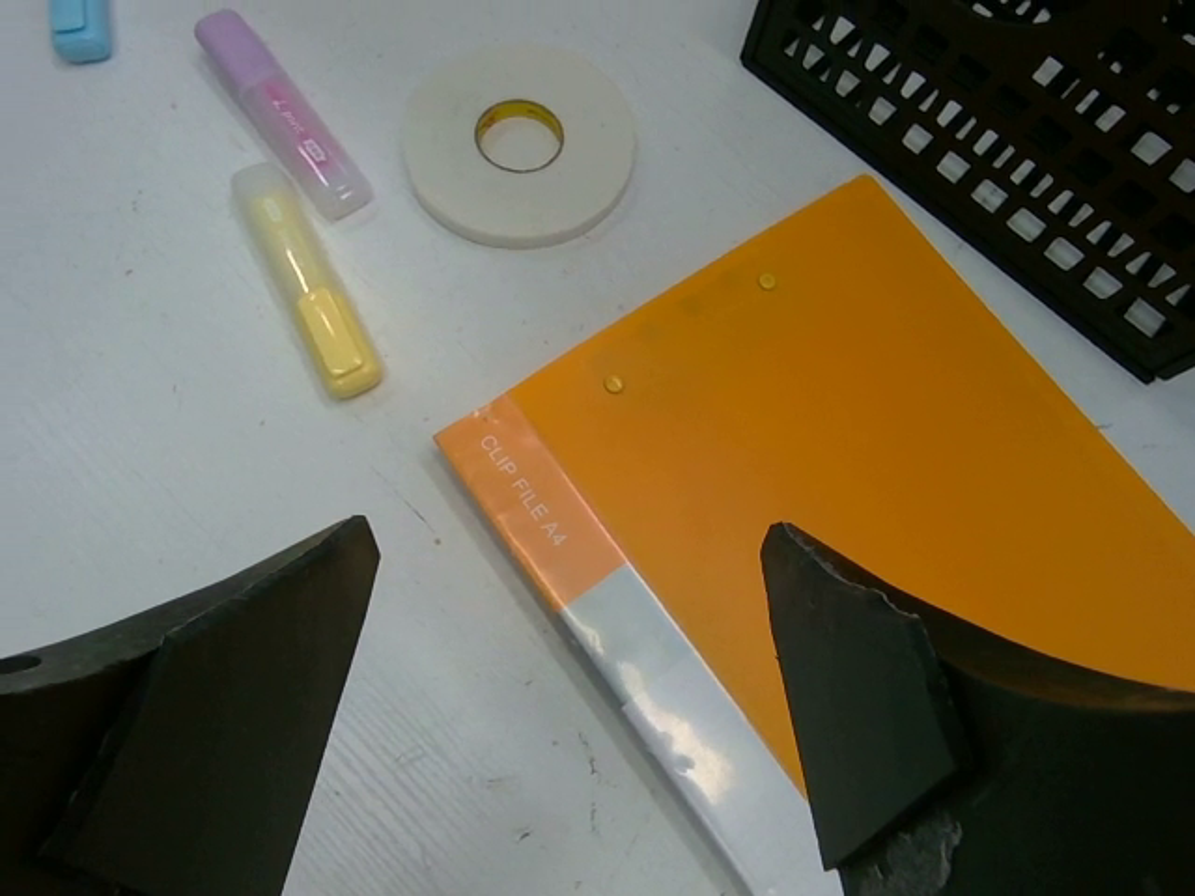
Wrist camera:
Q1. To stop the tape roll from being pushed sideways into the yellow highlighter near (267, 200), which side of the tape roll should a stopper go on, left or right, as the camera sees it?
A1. Left.

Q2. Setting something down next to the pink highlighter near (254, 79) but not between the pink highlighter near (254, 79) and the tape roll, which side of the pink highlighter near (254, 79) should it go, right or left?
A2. Left.

